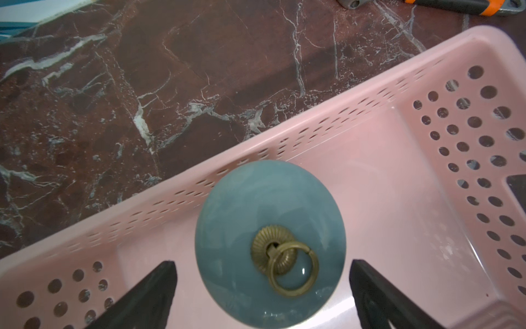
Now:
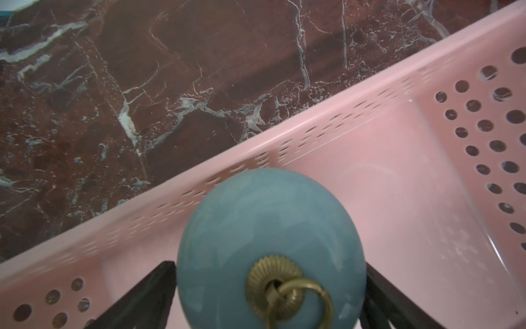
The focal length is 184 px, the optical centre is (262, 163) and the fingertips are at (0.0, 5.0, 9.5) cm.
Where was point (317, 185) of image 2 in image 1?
[308, 174]
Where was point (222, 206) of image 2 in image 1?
[229, 194]
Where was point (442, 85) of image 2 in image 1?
[417, 95]
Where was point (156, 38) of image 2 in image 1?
[168, 49]
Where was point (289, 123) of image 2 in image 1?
[286, 124]
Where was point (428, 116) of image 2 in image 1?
[408, 121]
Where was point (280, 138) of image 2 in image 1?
[278, 137]
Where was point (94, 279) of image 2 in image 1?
[110, 264]
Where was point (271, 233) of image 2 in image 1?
[271, 209]
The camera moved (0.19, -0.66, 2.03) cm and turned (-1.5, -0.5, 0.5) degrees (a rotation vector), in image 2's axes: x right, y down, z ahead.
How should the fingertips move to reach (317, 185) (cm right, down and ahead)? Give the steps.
Match in image 1: (308, 174)
Lens distortion: small
With the camera's turn undone = (308, 174) rotated by (1.5, 0.5, -0.5) degrees = (310, 169)
Parallax in y = 169 − 185 = -16 px
Pixels from centre = 169 − 163 = 6 px
Depth = (focal length × move down − pixels from centre × move ahead) / parallax = (184 × (-0.66) − 6 × 2.03) / (-16) = (-121.44 − 12.18) / (-16) = -133.62 / (-16) = 8.4 cm
Right of the camera = (x − centre x) × depth / focal length = (317 − 262) × 8.4 / 184 = 2.5 cm
Down from the camera = (y − centre y) × depth / focal length = (185 − 163) × 8.4 / 184 = 1.0 cm
From the fingertips = (right, down, depth) − fingertips = (2.5, 1.0, 8.4) − (0.0, 5.0, 9.5) = (2.5, -4.0, -1.1) cm
Between the fingers? no
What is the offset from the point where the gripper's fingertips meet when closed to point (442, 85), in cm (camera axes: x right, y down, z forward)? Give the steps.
Match in image 1: (417, 95)
Lens distortion: small
With the camera's turn undone = (417, 95) rotated by (1.5, 0.5, -0.5) degrees = (421, 88)
Parallax in x = 421 − 442 = -21 px
Pixels from centre = 421 − 262 = 159 px
Depth = (focal length × move right − pixels from centre × move ahead) / parallax = (184 × 0.19 − 159 × 2.03) / (-21) = (34.96 − 322.77) / (-21) = -287.81 / (-21) = 13.7 cm
Right of the camera ≈ 13.4 cm
Down from the camera ≈ -5.4 cm
From the fingertips = (right, down, depth) − fingertips = (13.4, -5.4, 13.7) − (0.0, 5.0, 9.5) = (13.4, -10.4, 4.2) cm
Between the fingers? no
